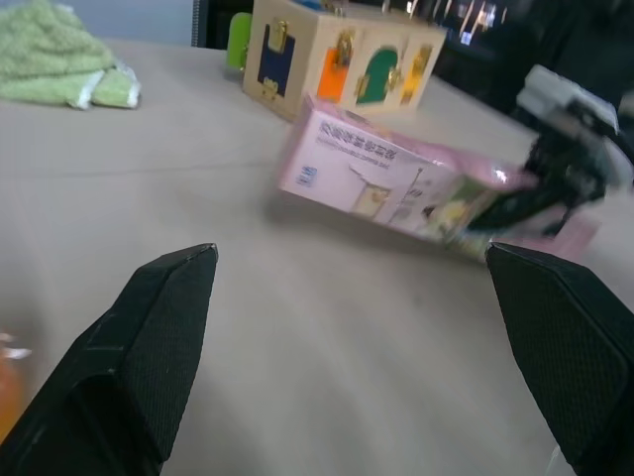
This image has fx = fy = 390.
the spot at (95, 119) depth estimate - 39.4 centimetres
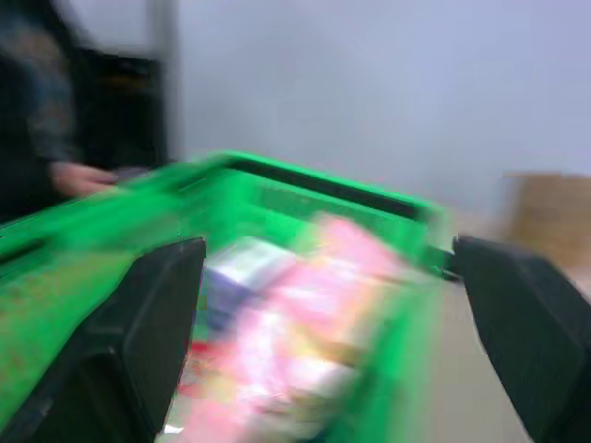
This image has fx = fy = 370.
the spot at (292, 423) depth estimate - 18.2 centimetres
